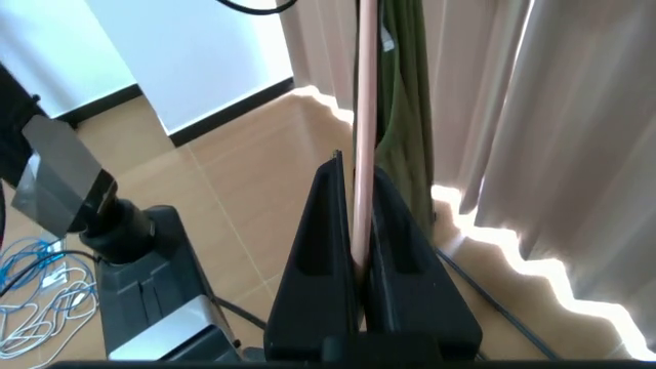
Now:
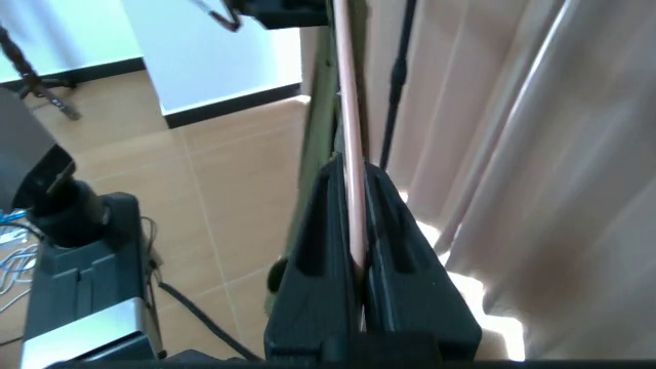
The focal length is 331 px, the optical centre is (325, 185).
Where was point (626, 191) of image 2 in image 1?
[649, 104]
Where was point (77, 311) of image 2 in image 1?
[148, 318]
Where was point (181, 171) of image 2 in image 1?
[198, 185]
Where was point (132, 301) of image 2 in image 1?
[198, 299]
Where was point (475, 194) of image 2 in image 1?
[492, 144]
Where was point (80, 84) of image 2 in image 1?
[81, 123]
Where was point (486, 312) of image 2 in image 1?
[524, 257]
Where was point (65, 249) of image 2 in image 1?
[121, 266]
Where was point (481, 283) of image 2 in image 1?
[514, 231]
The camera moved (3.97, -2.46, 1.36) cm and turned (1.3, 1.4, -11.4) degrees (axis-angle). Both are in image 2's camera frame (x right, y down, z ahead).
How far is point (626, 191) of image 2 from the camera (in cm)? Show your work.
Same point in image 1: (649, 104)
Lens distortion: too large to triangulate
Depth ≈ 56.1 cm
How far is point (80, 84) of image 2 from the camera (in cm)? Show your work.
Same point in image 1: (81, 123)
Lens distortion: small
Corrected for the turn = (81, 123) rotated by (-1.3, -1.4, 11.4) degrees = (86, 81)
Parallax in x = 86 - 80 = 6 px, too small to triangulate
Depth ≈ 223.3 cm
